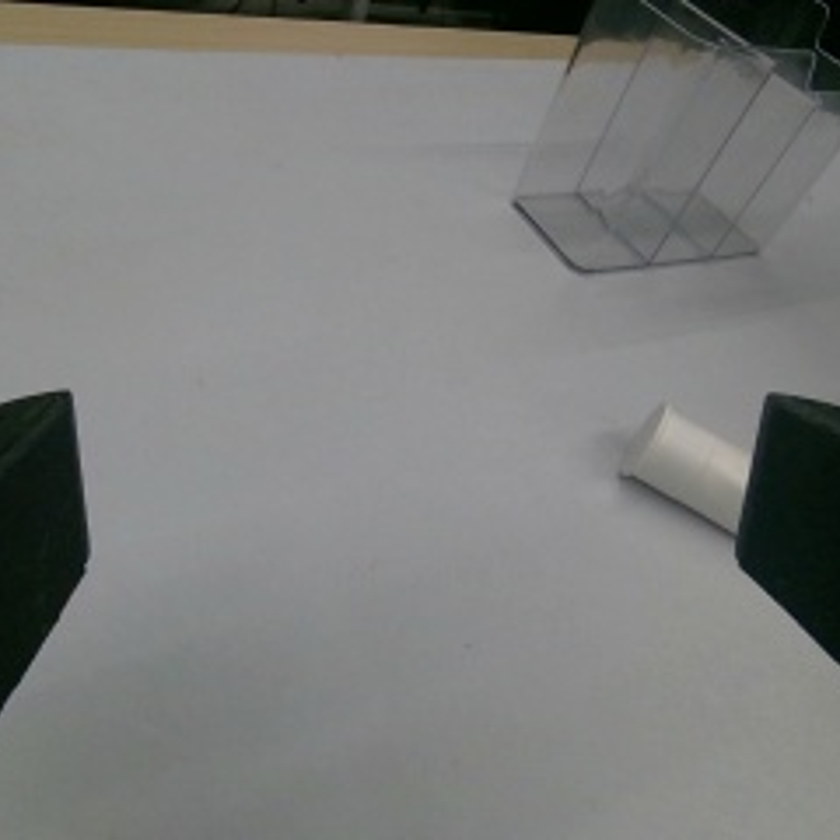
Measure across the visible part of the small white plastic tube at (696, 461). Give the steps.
True span ≈ 2.3 cm
Edge pixels: (676, 499), (711, 434)
Span in pixels = √((711 - 676)² + (499 - 434)²) = 74 px
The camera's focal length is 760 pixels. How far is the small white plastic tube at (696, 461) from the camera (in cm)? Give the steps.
Depth = focal length · true span / span in pixels = 760 · 2.3 / 74 = 23.6 cm
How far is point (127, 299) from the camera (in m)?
0.256
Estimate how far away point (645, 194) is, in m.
0.305
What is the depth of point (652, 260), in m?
0.347
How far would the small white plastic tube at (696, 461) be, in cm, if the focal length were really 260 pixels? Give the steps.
Depth = focal length · true span / span in pixels = 260 · 2.3 / 74 = 8.1 cm
